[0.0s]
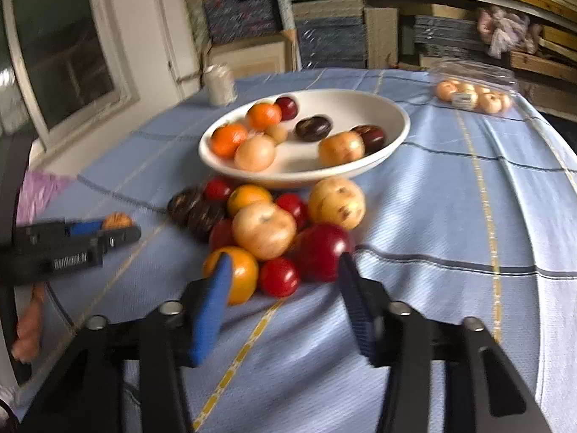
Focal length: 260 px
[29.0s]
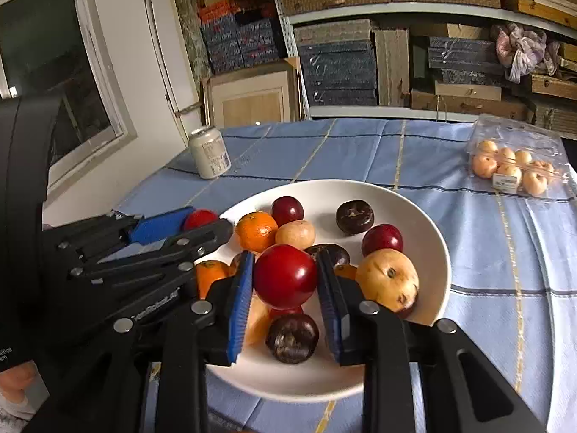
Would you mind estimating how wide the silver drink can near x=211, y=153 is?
6.4 cm
